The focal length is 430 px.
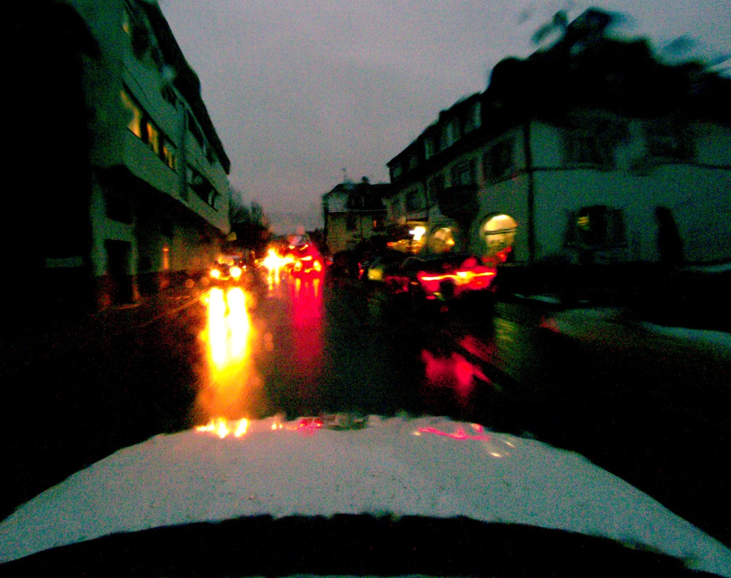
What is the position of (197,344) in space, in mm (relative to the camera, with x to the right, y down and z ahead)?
(-3028, 973, 7469)

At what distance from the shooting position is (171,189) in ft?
57.9

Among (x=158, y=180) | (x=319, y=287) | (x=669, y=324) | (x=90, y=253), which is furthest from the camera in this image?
(x=319, y=287)

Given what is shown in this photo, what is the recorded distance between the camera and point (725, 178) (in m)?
20.3

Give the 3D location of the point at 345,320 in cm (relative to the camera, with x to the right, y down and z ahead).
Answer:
(-52, 69, 971)

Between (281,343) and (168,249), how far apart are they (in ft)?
51.4

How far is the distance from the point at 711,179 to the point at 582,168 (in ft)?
21.0

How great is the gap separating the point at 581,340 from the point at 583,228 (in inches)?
648

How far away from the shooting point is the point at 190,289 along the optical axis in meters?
19.9

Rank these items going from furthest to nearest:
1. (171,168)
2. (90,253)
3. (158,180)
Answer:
(171,168), (158,180), (90,253)

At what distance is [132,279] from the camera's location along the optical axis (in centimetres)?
1501

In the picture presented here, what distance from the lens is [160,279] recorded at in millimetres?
18899

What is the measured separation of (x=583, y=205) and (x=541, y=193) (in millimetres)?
1996

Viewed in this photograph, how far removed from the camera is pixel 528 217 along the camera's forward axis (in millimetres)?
18949

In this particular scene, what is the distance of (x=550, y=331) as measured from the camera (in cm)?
487

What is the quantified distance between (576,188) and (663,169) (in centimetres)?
430

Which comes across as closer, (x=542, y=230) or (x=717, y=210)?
(x=542, y=230)

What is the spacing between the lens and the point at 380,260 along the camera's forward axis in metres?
19.3

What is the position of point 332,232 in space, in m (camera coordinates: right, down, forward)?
(-4.21, -6.63, 50.22)

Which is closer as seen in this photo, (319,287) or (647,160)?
(647,160)

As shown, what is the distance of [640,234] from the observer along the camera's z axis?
63.8 feet

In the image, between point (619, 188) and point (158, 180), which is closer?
point (158, 180)

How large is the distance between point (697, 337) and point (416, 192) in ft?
98.4
